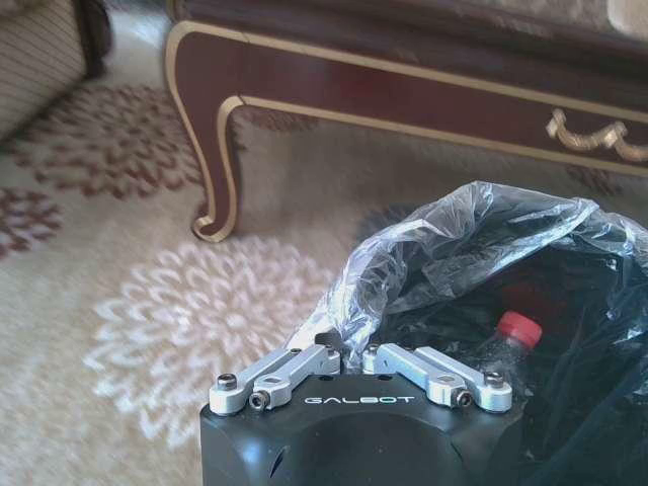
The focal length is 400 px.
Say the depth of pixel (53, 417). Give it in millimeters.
536 millimeters

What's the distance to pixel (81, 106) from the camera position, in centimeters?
111.7 centimeters

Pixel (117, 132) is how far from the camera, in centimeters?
106.2 centimeters

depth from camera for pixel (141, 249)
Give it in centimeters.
78.3 centimeters

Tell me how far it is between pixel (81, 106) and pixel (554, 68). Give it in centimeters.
116.6 centimeters

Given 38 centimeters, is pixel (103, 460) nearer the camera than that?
Nope

